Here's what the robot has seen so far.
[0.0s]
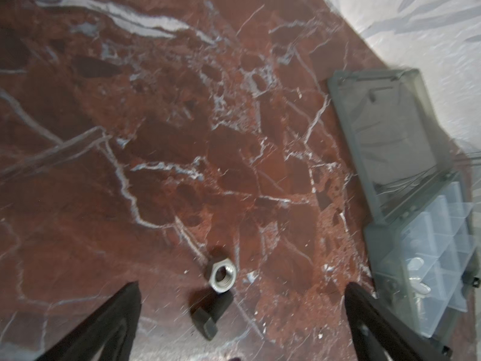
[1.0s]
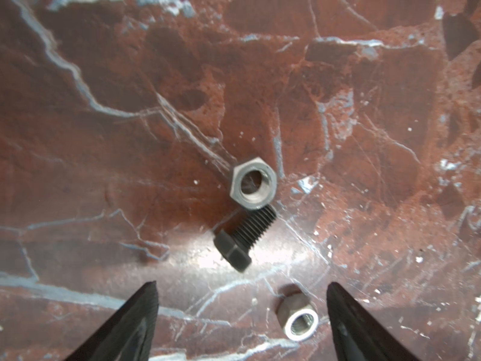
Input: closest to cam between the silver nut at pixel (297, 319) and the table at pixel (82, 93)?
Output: table
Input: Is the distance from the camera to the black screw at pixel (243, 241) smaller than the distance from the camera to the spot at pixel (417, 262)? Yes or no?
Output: yes
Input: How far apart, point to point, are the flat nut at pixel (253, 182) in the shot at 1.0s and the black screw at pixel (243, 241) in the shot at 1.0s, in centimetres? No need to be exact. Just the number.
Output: 3
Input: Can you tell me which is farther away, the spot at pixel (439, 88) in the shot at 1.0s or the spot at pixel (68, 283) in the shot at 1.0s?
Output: spot at pixel (439, 88) in the shot at 1.0s
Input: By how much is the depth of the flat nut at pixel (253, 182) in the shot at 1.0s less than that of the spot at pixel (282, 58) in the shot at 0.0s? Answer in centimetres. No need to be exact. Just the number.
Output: 12
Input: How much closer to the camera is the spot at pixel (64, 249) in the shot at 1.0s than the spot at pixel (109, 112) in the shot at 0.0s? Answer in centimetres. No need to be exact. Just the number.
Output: 5
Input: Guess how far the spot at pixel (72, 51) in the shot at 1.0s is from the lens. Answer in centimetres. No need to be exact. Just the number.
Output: 8
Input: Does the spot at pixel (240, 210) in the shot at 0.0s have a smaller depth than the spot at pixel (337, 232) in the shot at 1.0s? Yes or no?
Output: no
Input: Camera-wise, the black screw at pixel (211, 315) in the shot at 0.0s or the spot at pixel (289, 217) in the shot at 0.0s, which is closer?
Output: black screw at pixel (211, 315) in the shot at 0.0s
